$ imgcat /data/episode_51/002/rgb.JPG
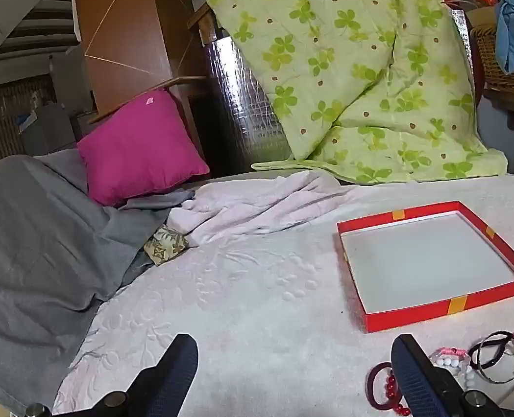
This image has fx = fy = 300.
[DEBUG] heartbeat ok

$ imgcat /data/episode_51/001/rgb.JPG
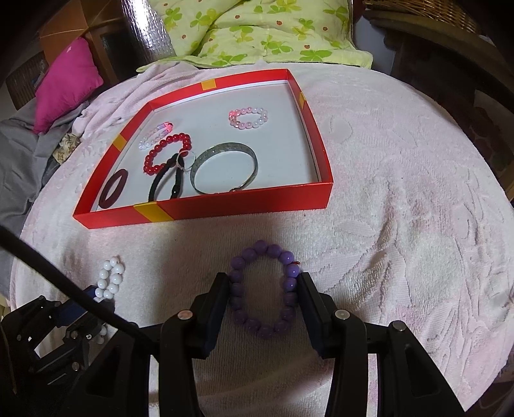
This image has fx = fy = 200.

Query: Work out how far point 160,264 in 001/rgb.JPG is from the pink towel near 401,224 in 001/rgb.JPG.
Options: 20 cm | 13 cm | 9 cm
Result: 20 cm
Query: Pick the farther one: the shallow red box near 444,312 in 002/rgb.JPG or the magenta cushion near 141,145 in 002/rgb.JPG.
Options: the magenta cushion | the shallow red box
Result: the magenta cushion
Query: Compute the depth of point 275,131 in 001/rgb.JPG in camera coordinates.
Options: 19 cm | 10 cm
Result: 19 cm
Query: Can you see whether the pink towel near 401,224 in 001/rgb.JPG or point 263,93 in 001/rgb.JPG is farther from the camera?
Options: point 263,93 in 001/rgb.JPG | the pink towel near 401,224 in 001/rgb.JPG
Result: point 263,93 in 001/rgb.JPG
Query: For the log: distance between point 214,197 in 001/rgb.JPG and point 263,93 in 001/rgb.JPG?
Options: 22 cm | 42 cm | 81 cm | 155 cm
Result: 22 cm
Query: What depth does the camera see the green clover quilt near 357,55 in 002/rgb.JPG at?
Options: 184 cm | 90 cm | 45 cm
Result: 90 cm
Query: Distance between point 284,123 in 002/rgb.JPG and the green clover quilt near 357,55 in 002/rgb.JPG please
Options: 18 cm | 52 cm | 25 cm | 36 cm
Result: 36 cm
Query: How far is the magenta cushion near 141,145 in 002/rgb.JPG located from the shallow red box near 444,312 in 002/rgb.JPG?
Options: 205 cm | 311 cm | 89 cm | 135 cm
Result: 89 cm
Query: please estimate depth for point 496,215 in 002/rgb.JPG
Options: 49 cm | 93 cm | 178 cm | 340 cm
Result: 49 cm
